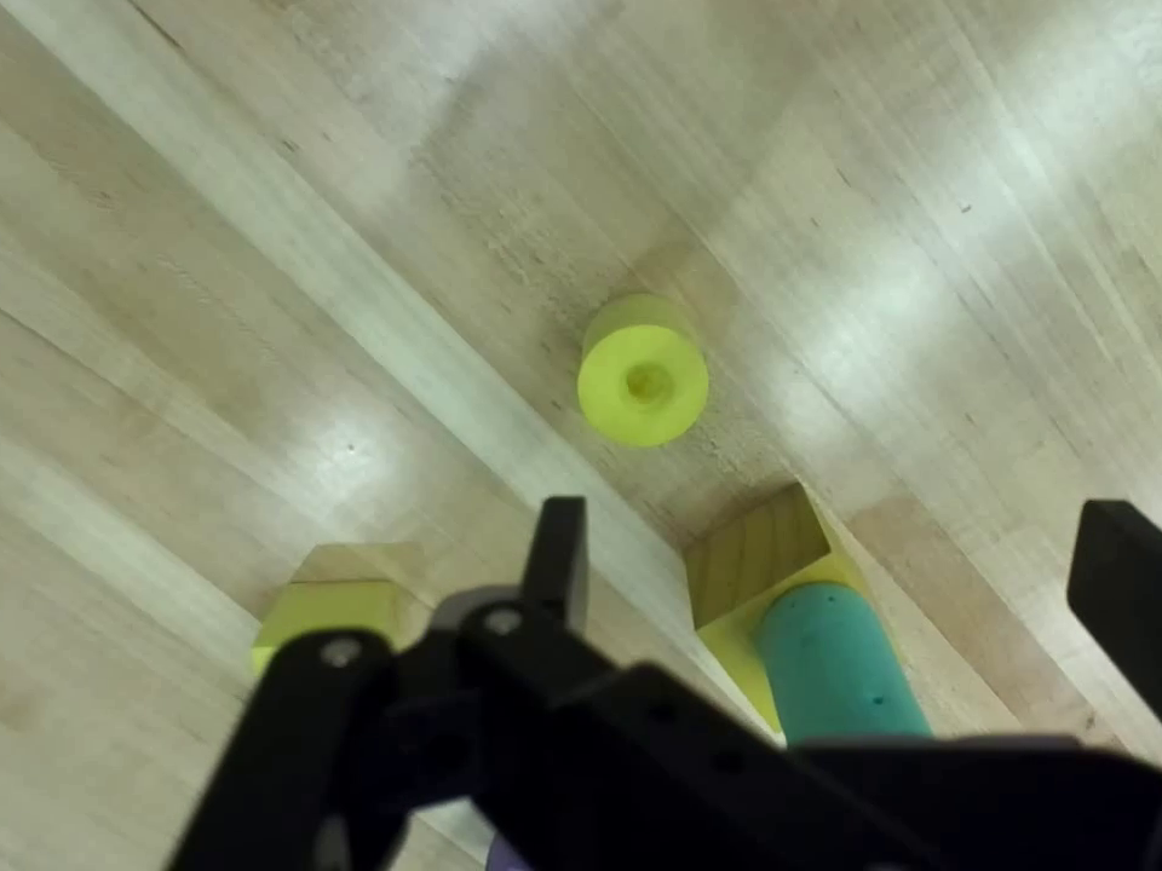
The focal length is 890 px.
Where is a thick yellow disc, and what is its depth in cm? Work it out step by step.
Location: (642, 417)
Edge pixels: (577, 370), (708, 370)
Size in the image = 708 - 577 = 131 px
True size ≈ 3.7 cm
Depth = focal length * true size / size in the image = 890 * 3.7 / 131 = 25.1 cm
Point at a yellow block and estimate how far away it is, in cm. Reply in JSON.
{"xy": [758, 551], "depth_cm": 29.0}
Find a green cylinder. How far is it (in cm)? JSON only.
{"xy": [840, 665], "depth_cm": 23.8}
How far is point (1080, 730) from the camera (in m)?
0.365
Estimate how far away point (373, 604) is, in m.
0.304
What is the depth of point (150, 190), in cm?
26.4
